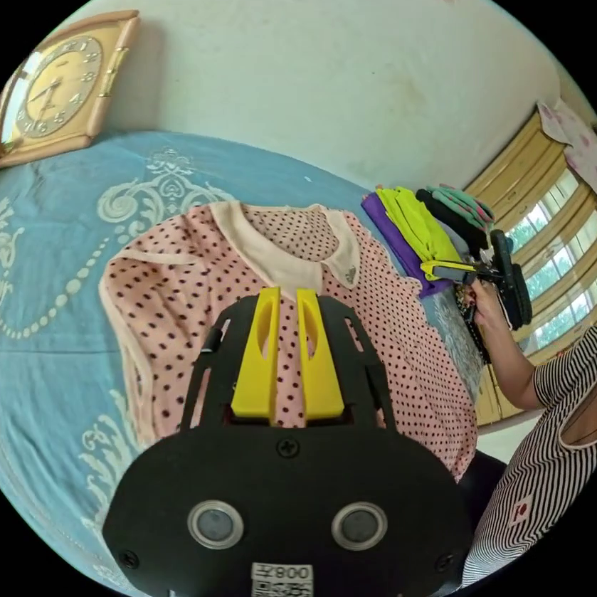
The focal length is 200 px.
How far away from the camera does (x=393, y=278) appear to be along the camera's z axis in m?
0.463

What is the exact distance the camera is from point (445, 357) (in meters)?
0.407

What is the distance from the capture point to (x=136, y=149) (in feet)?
0.843

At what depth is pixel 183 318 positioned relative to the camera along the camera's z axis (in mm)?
186

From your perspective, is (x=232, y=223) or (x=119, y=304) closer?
(x=119, y=304)

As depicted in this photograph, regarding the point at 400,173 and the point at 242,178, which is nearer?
the point at 242,178

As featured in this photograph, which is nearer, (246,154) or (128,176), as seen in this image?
(128,176)

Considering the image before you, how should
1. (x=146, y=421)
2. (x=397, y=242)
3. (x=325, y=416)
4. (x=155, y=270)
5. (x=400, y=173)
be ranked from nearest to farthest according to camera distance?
(x=325, y=416)
(x=146, y=421)
(x=155, y=270)
(x=397, y=242)
(x=400, y=173)

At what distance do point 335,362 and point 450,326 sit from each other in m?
0.718

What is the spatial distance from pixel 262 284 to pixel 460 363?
0.646 m

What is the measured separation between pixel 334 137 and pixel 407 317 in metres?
0.641

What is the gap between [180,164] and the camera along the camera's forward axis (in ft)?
0.985

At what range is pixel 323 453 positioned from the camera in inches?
1.81

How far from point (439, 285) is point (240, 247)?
622mm

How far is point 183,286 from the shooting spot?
0.652ft

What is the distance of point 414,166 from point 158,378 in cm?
128.0

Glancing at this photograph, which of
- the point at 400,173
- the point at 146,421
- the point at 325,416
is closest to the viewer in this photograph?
the point at 325,416

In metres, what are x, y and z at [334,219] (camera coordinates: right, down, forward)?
(0.087, -0.185, 0.443)

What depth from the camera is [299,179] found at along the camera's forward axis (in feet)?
1.640

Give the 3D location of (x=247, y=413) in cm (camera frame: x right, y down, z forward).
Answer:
(-1.7, 3.9, 6.0)

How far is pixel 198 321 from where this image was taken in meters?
0.193

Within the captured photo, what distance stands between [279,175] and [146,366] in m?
0.499

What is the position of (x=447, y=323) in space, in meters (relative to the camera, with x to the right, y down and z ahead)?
(0.510, 0.084, 0.570)
